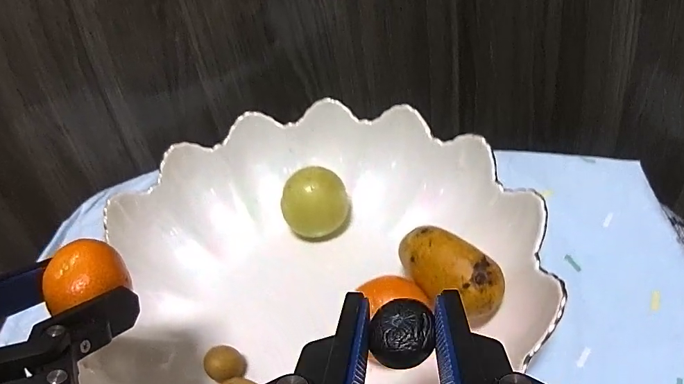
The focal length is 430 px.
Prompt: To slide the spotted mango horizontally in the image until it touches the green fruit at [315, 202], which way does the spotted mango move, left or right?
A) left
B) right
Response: A

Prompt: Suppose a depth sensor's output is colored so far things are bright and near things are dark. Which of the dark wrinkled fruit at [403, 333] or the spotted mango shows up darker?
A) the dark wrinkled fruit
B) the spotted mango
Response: A

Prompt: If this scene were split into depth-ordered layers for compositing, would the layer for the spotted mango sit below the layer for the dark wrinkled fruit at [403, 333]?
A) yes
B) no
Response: A

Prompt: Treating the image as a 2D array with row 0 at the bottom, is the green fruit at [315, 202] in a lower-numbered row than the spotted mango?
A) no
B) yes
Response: A

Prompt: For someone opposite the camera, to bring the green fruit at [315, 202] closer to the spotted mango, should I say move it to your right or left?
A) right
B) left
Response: B

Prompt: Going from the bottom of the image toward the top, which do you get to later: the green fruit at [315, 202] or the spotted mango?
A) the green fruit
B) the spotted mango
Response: A

